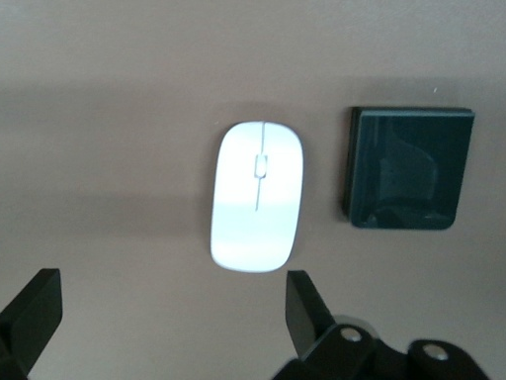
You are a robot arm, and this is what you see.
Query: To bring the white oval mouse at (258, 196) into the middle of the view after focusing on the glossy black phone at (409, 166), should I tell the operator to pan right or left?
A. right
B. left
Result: B.
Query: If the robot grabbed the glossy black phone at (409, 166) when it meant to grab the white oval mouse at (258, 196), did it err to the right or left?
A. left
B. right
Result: B.
